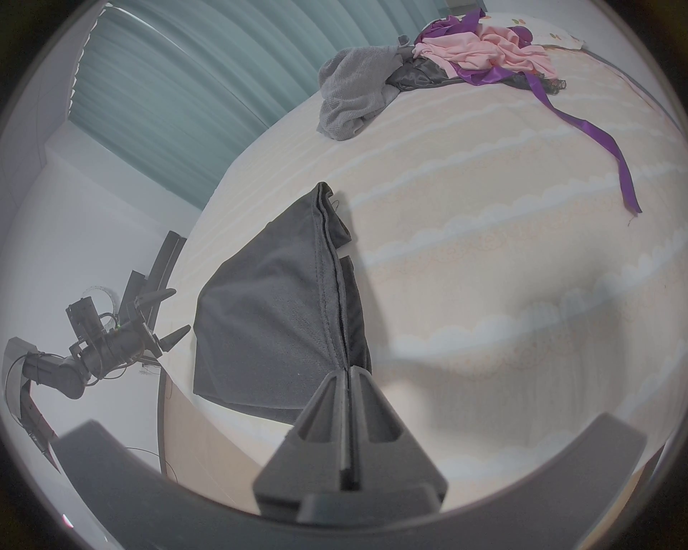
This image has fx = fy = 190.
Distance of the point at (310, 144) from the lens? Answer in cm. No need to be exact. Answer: 35 centimeters
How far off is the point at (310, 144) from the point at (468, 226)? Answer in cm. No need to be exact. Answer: 38 centimeters
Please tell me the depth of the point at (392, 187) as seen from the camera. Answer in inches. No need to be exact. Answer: 7 inches
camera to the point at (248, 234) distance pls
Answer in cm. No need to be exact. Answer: 32 centimeters
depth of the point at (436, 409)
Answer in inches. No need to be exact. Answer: 3 inches
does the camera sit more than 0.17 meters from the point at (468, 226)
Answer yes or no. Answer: no
